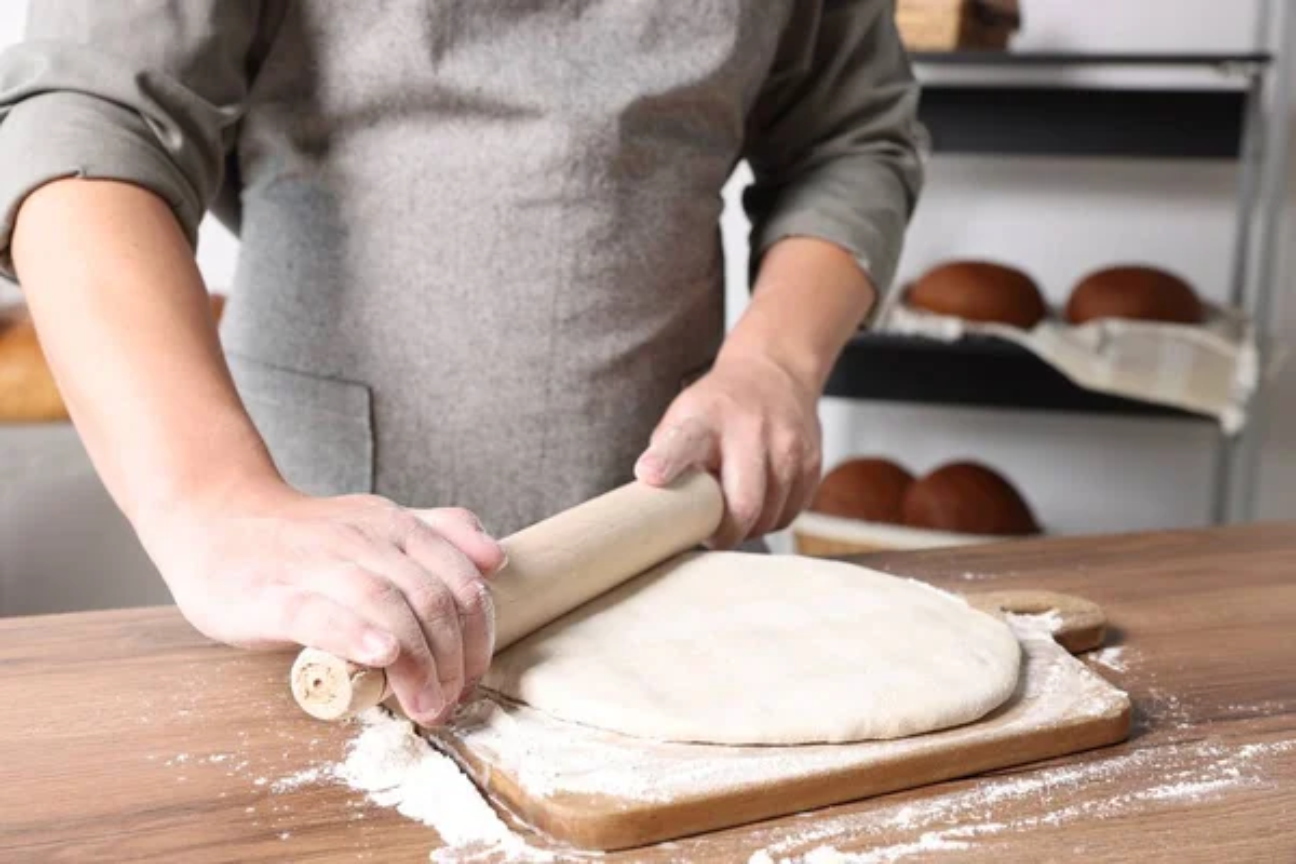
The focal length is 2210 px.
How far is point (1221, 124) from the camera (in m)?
2.766
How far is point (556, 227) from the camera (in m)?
1.433
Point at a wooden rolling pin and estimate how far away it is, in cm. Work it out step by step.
Pixel: (547, 577)
Edges: (301, 703), (720, 491)
Size in pixels = √((720 − 301)² + (703 − 491)²) = 470 px
Physical size ≈ 26.1 cm
Distance from the camera = focal length × physical size / size in pixels = 2210 × 26.1 / 470 = 122.7 cm
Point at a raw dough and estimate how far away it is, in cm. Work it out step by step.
Pixel: (765, 657)
Edges: (497, 657), (1016, 653)
Size in pixels = √((1016 − 497)² + (657 − 653)²) = 519 px
Physical size ≈ 27.7 cm
Distance from the camera = focal length × physical size / size in pixels = 2210 × 27.7 / 519 = 118.0 cm
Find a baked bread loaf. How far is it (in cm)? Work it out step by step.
Pixel: (979, 294)
Edges: (910, 286), (1046, 305)
Size in pixels = √((1046 − 910)² + (305 − 286)²) = 137 px
Physical size ≈ 16.7 cm
Distance from the camera = focal length × physical size / size in pixels = 2210 × 16.7 / 137 = 269.4 cm
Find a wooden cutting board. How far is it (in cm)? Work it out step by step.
Pixel: (785, 780)
Edges: (493, 793), (1122, 696)
Size in pixels = √((1122 − 493)² + (793 − 696)²) = 636 px
Physical size ≈ 31.3 cm
Distance from the camera = focal length × physical size / size in pixels = 2210 × 31.3 / 636 = 108.8 cm
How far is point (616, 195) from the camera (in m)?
1.447
